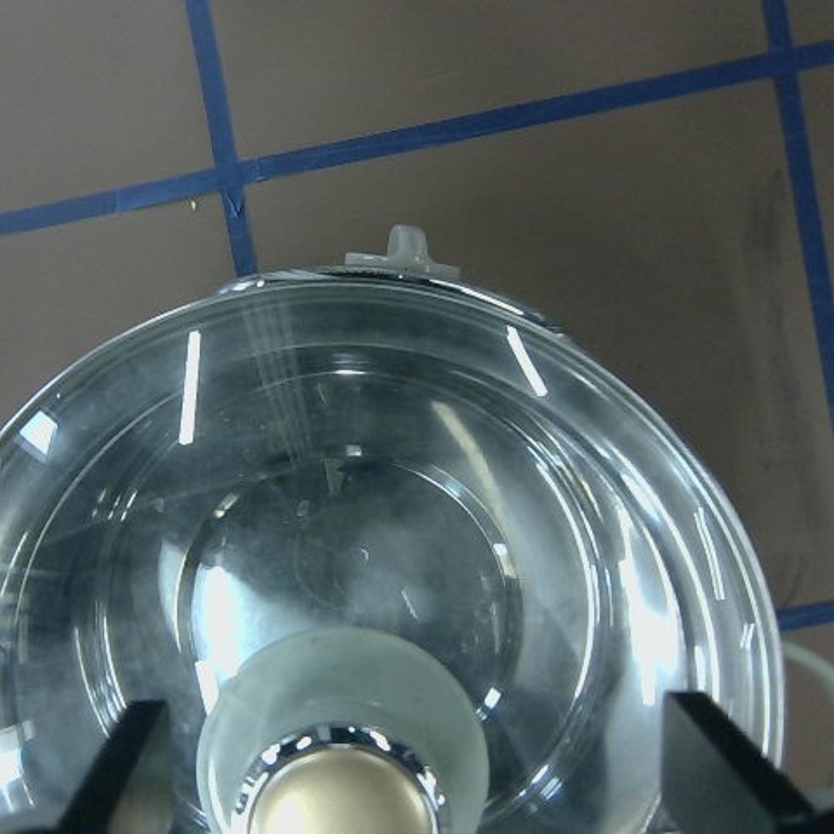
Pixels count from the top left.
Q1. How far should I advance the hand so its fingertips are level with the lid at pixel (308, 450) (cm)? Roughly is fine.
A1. 14

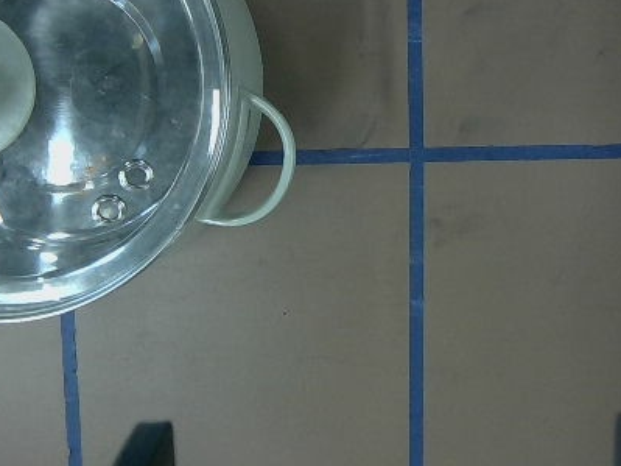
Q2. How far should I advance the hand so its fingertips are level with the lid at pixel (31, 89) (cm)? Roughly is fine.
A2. 18

